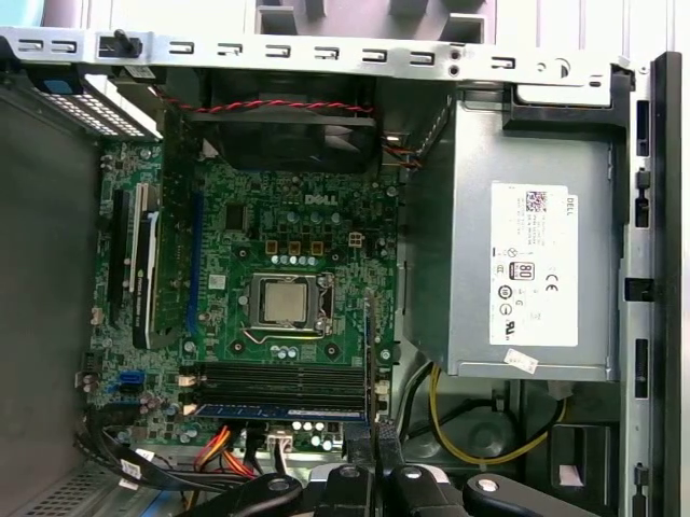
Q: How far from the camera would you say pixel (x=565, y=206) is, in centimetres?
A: approximately 20.7 centimetres
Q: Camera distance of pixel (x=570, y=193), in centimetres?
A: approximately 20.7 centimetres
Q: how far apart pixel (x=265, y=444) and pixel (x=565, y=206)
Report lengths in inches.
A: approximately 10.2 inches
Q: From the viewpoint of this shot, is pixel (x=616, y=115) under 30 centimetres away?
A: yes
